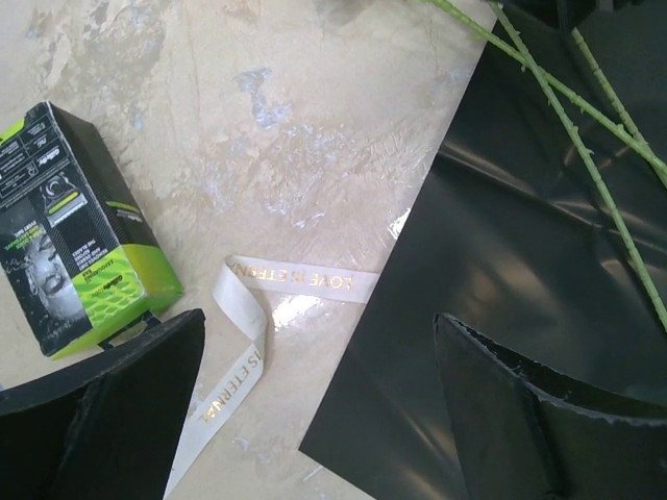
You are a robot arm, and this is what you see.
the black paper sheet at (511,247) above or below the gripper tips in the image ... above
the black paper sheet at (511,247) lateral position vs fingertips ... right 14 cm
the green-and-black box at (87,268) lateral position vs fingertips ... left 18 cm
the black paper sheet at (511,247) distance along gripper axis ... 12 cm
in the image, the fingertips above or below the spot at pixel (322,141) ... below
